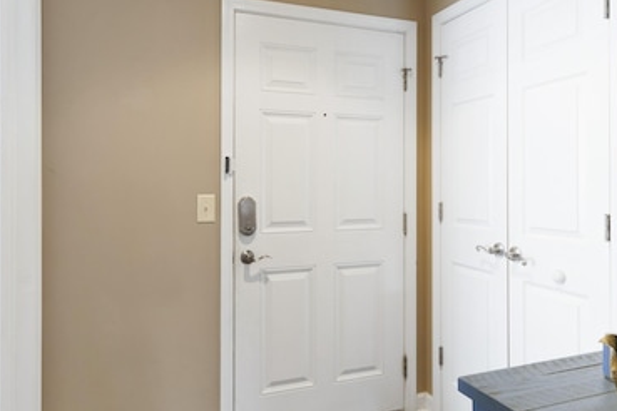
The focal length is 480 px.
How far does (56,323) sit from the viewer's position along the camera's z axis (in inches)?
77.5

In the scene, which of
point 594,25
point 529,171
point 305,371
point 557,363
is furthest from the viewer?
point 305,371

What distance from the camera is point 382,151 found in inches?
97.7

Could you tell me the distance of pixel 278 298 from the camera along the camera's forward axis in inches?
91.4

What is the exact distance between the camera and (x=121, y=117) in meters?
2.02

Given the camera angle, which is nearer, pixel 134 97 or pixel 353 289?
pixel 134 97

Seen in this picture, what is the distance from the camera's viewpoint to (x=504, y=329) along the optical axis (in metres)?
2.11

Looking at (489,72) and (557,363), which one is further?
(489,72)

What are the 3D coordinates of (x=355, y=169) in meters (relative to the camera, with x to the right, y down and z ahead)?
(0.24, -0.19, 2.43)

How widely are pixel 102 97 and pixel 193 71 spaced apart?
15.6 inches

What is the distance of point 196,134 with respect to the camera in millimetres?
2136

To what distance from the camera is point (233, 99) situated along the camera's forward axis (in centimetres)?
218

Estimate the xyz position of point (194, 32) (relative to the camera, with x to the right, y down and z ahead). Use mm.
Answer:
(-507, -778, 2117)

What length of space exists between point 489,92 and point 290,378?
5.34 ft

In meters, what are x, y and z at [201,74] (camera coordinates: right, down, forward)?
(-0.48, -0.59, 2.13)

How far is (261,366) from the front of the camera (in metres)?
2.30

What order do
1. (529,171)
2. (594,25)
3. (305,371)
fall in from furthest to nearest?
(305,371) > (529,171) > (594,25)

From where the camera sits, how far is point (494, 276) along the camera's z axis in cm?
215

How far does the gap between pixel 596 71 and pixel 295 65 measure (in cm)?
126

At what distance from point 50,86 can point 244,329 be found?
1.33 metres

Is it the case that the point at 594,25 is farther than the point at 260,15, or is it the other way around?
the point at 260,15

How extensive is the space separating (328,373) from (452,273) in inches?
31.3

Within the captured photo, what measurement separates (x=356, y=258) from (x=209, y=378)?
89cm
